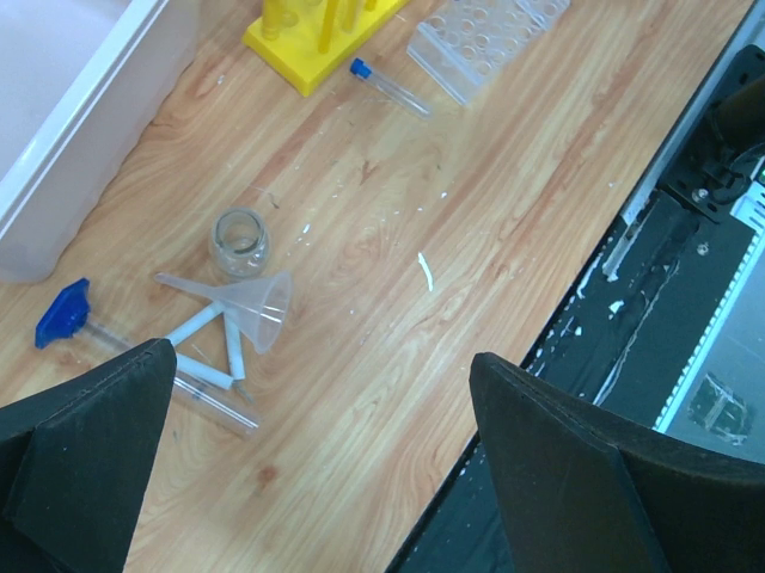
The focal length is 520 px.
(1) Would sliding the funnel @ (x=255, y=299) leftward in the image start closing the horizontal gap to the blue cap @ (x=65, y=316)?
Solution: yes
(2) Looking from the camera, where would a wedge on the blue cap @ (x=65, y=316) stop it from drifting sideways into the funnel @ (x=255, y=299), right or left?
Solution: right
